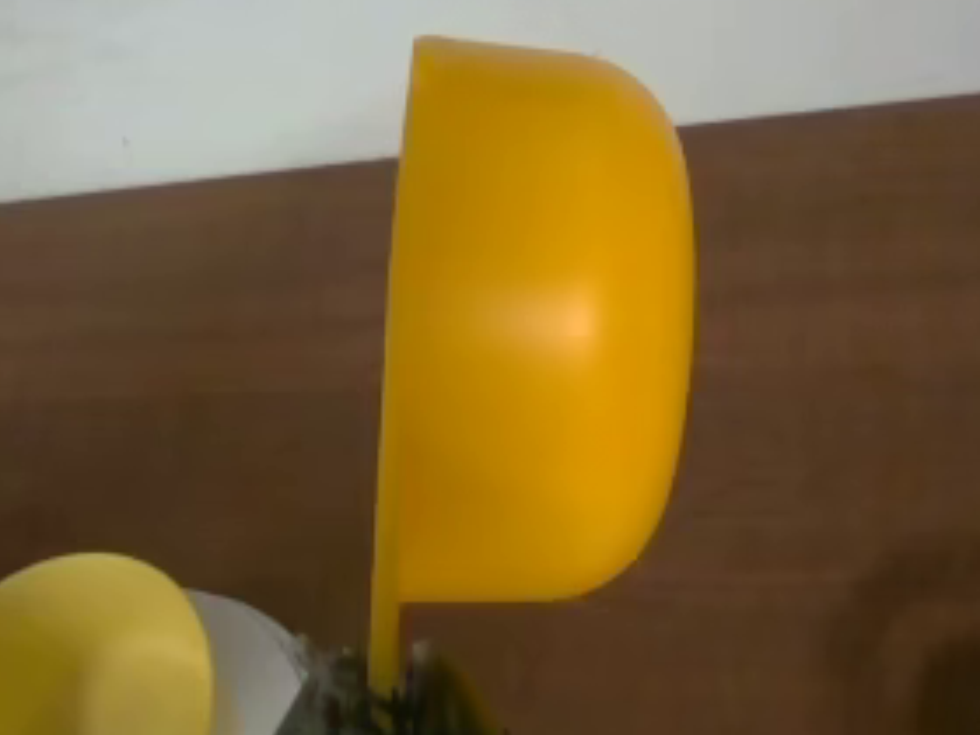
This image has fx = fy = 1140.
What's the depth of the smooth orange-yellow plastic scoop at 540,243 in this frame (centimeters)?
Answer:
Depth: 9.9 centimeters.
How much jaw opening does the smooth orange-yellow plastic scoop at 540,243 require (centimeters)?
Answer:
2.8 centimeters
